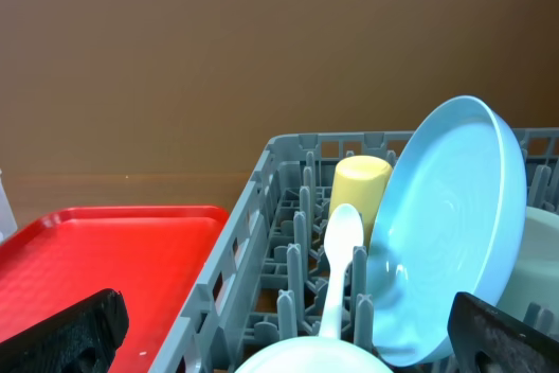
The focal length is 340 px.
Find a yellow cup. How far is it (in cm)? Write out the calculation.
Position in the image: (362, 171)
Opposite edges: (332, 189), (380, 204)
Apparent span = sqrt((380 - 332)^2 + (204 - 189)^2) = 50 px
True span: about 4.6 cm
Distance from the camera = focal length * true span / apparent span = 340 * 4.6 / 50 = 31.3 cm
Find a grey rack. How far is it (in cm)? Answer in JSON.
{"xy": [268, 256], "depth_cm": 38.2}
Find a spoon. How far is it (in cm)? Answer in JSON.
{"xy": [343, 240], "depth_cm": 28.3}
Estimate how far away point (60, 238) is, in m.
0.472
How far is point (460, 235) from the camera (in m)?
0.229
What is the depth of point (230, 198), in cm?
54.5
